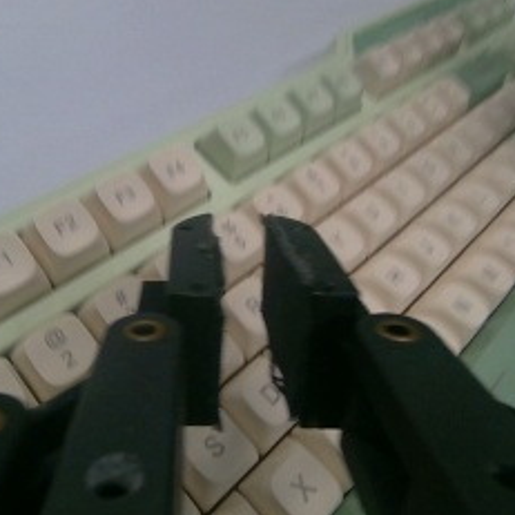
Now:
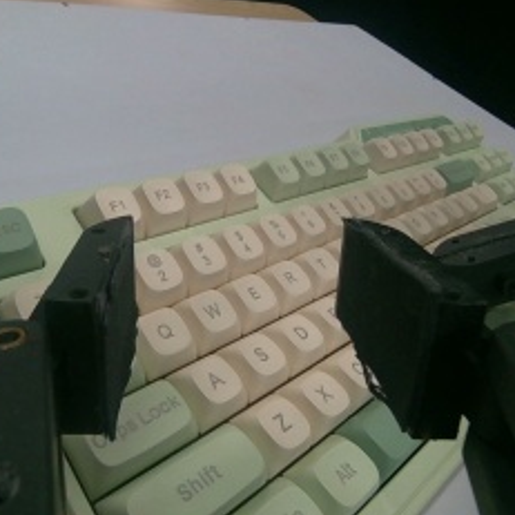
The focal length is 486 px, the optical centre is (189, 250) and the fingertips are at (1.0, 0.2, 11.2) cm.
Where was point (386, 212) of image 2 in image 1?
[386, 163]
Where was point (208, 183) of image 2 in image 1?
[132, 187]
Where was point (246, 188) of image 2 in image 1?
[188, 179]
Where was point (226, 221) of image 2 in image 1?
[165, 233]
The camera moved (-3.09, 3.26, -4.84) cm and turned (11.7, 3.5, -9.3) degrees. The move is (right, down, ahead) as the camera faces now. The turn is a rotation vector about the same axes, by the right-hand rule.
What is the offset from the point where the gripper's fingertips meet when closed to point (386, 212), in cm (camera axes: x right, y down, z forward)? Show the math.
Match in image 1: (386, 163)
Lens distortion: small
Corrected for the turn = (386, 163) rotated by (-11.7, -3.5, 9.3) degrees = (354, 293)
Disparity in y = 293 - 212 = 81 px
Pixels from centre = 293 - 250 = 43 px
Depth = (focal length * move down - pixels from centre * move ahead) / disparity = (486 * 3.26 - 43 * (-4.84)) / 81 = (1584.36 - (-208.12)) / 81 = 1792.48 / 81 = 22.1 cm
Right of the camera = (x - centre x) * depth / focal length = (386 - 189) * 22.1 / 486 = 9.0 cm
Down from the camera = (y - centre y) * depth / focal length = (212 - 250) * 22.1 / 486 = -1.7 cm
From the fingertips = (right, down, depth) - fingertips = (9.0, -1.7, 22.1) - (1.0, 0.2, 11.2) = (8.0, -1.9, 10.9) cm
Between the fingers? no
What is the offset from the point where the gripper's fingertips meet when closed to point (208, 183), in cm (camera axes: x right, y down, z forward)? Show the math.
Match in image 1: (132, 187)
Lens distortion: small
Corrected for the turn = (132, 187) rotated by (-11.7, -3.5, 9.3) degrees = (105, 275)
Disparity in x = 105 - 208 = -103 px
Pixels from centre = 105 - 189 = -84 px
Depth = (focal length * move right - pixels from centre * move ahead) / disparity = (486 * (-3.09) - (-84) * (-4.84)) / (-103) = (-1501.74 - 406.56) / (-103) = -1908.3 / (-103) = 18.5 cm
Right of the camera = (x - centre x) * depth / focal length = (208 - 189) * 18.5 / 486 = 0.7 cm
Down from the camera = (y - centre y) * depth / focal length = (183 - 250) * 18.5 / 486 = -2.6 cm
From the fingertips = (right, down, depth) - fingertips = (0.7, -2.6, 18.5) - (1.0, 0.2, 11.2) = (-0.3, -2.8, 7.3) cm
Between the fingers? no
